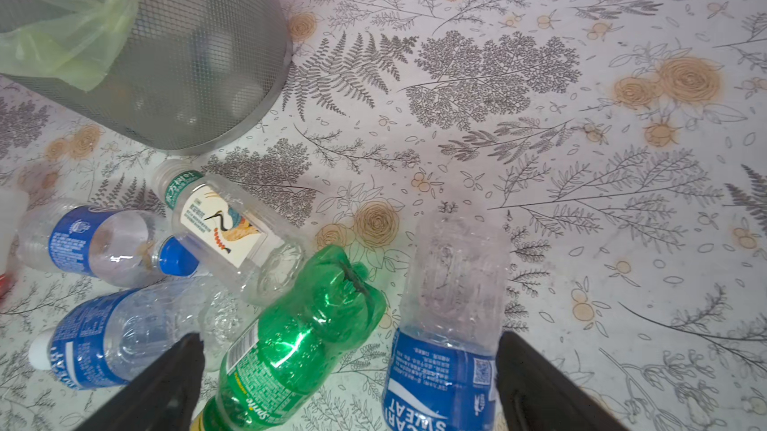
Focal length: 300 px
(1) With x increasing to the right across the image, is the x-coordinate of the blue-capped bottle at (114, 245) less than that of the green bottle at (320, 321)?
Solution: yes
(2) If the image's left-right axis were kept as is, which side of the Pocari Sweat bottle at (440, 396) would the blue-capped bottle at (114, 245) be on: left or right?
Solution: left
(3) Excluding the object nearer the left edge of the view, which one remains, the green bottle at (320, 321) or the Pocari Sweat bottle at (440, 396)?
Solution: the Pocari Sweat bottle
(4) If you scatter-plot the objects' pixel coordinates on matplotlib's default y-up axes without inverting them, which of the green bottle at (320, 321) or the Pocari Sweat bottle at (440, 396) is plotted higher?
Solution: the Pocari Sweat bottle
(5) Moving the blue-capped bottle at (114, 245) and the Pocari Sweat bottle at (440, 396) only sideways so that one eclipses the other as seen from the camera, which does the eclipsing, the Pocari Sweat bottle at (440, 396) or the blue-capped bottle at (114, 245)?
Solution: the Pocari Sweat bottle
